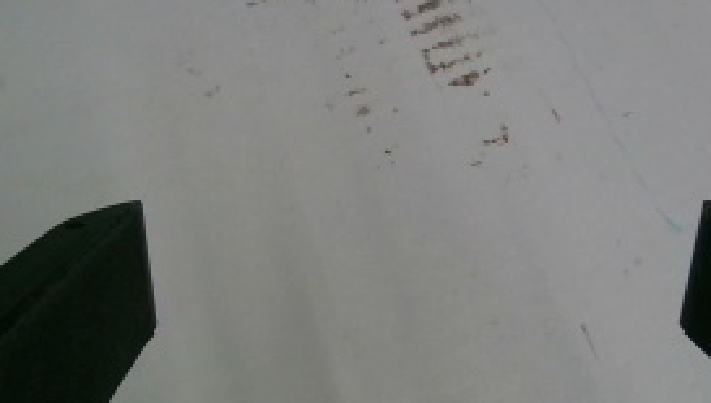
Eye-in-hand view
Q: What is the depth value of pixel (53, 292)? Measure in cm. A rough figure will do.
A: 7 cm
Q: What is the depth value of pixel (527, 170)? Measure in cm. A rough figure will do.
A: 26 cm
Q: What is the depth value of pixel (410, 393)? Measure in cm. A rough figure will do.
A: 22 cm
Q: What is the depth value of pixel (569, 87)? Measure in cm. A rough figure will do.
A: 28 cm
Q: What is the depth value of pixel (566, 243)? Measure in cm. A rough figure will do.
A: 25 cm
Q: What is the depth value of pixel (631, 360)? Measure in cm. A rough figure will do.
A: 24 cm
Q: I want to know how far pixel (626, 349) is from the camera. Measure in cm. A rough figure will do.
A: 24 cm
Q: What's the as-the-crow-flies distance from pixel (53, 292) to pixel (527, 170)? Measure in cm. A rough figure will do.
A: 23 cm
